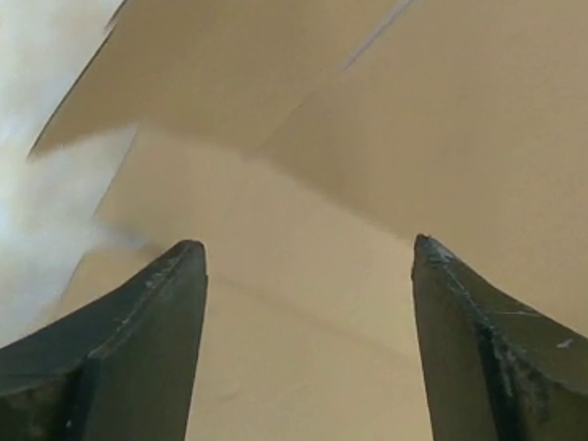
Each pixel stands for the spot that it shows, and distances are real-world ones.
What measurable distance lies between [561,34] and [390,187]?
4.20 inches

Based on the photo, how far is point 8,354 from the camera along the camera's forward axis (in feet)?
0.274

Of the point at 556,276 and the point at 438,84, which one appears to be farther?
the point at 556,276

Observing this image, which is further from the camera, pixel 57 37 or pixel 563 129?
pixel 57 37

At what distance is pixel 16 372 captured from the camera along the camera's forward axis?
2.90 inches

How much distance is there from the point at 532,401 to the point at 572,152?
0.877ft

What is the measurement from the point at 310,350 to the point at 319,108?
0.465 ft

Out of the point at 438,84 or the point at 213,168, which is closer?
the point at 438,84

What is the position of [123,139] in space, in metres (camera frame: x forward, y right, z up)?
(0.331, -0.090, 0.043)

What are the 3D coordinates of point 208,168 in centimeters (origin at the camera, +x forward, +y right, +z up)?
(30.3, -4.1, 2.6)

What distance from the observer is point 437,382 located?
0.120m

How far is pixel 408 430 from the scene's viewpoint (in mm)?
373

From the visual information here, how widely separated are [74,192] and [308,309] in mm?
139

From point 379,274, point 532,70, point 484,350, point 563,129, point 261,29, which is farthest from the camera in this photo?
point 379,274

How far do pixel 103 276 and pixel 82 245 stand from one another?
0.94 inches

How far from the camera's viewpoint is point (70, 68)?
1.066 ft

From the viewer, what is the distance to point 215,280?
33.2 centimetres

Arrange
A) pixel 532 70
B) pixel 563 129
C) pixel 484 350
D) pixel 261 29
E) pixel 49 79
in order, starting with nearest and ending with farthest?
pixel 484 350 < pixel 261 29 < pixel 532 70 < pixel 563 129 < pixel 49 79

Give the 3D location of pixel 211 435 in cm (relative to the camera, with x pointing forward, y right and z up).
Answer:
(32.3, -4.1, -10.7)

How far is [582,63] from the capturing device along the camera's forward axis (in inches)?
10.65

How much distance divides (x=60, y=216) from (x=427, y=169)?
0.182 meters

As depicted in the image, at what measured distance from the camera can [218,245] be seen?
32.3 cm

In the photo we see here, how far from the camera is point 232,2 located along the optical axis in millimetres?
224
